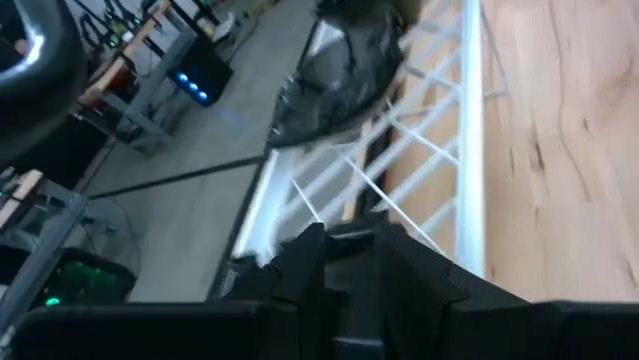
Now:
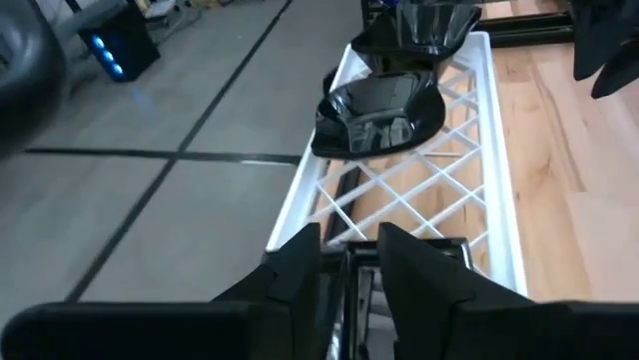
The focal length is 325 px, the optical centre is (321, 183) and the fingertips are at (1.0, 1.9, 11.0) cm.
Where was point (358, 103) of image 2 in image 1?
[316, 75]
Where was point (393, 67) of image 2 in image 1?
[360, 21]
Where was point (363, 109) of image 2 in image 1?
[325, 80]
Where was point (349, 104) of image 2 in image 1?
[302, 79]
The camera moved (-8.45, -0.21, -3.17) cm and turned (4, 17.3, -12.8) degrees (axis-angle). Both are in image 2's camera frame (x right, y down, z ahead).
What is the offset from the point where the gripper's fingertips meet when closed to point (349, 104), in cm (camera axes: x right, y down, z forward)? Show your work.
Same point in image 1: (302, 79)
Lens distortion: small
Without the rotation = (302, 79) rotated by (-4, -17.3, 12.8) degrees = (224, 86)
Shift in x = 224 - 349 = -125 px
Pixels from centre = 224 - 321 = -97 px
Depth = (focal length × move right - pixels from centre × move ahead) / shift = (325 × (-8.45) - (-97) × (-3.17)) / (-125) = (-2746.25 - 307.49) / (-125) = -3053.74 / (-125) = 24.4 cm
Right of the camera = (x - centre x) × depth / focal length = (349 - 321) × 24.4 / 325 = 2.1 cm
Down from the camera = (y - centre y) × depth / focal length = (104 - 183) × 24.4 / 325 = -5.9 cm
From the fingertips = (right, down, depth) - fingertips = (2.1, -5.9, 24.4) - (1.0, 1.9, 11.0) = (1.1, -7.8, 13.4) cm
Is that point where the fingertips would close? no
